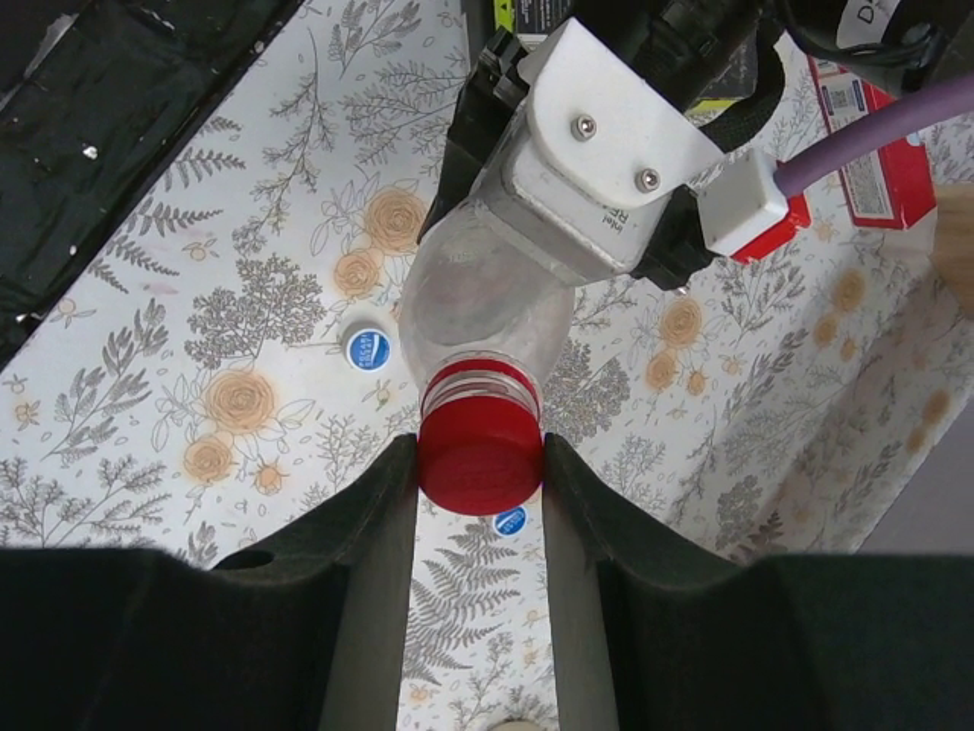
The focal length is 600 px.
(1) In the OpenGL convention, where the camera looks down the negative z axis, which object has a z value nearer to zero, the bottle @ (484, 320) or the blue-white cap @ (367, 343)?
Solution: the bottle
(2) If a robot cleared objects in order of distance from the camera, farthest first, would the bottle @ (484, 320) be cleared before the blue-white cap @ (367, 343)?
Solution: no
